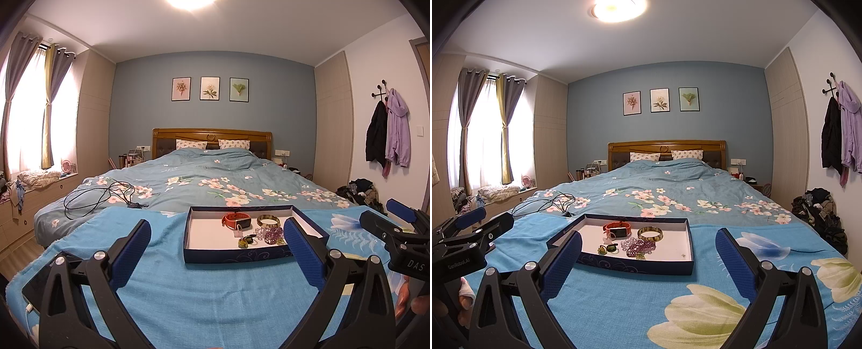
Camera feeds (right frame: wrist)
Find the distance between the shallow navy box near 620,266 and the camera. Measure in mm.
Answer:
About 265 mm.
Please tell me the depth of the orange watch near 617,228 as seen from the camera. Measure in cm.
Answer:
38.4 cm.
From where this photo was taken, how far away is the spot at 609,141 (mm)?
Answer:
Close to 2636 mm.
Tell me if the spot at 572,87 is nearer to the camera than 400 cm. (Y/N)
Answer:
Y
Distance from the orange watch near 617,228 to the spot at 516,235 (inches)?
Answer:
Just about 12.2 in.
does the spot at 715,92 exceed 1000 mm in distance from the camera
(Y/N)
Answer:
Y
